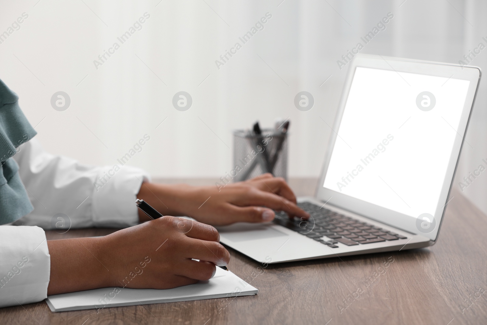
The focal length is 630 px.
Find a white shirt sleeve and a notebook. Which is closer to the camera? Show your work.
White shirt sleeve: pixel (76, 191), depth ≈ 84.9 cm
Notebook: pixel (152, 295), depth ≈ 61.3 cm
Comparison: 61.3 < 84.9
Closer: notebook
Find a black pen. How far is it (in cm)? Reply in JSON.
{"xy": [154, 214], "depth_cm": 65.8}
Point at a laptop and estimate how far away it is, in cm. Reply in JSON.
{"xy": [377, 165], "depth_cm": 83.0}
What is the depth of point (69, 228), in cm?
81.2
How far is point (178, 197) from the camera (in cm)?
84.6
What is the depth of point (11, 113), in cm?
70.4
